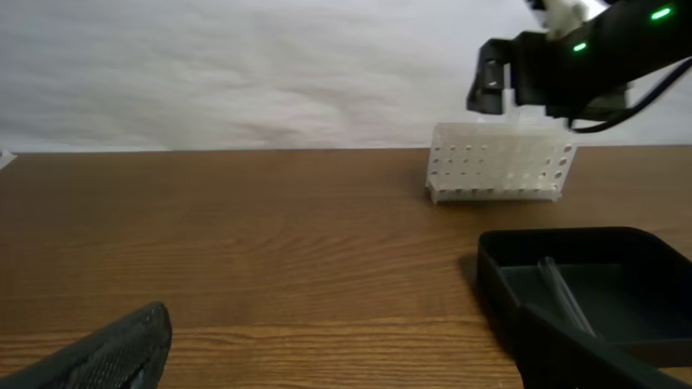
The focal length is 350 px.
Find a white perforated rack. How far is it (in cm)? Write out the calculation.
Pixel: (495, 162)
Edges: (428, 163), (571, 163)
Size in pixels = 571 - 428 = 143 px
True size ≈ 18.7 cm
Depth = focal length · true size / size in pixels = 350 · 18.7 / 143 = 45.8 cm
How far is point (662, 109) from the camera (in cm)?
63.3
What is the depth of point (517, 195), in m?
0.483
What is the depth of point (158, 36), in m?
0.535
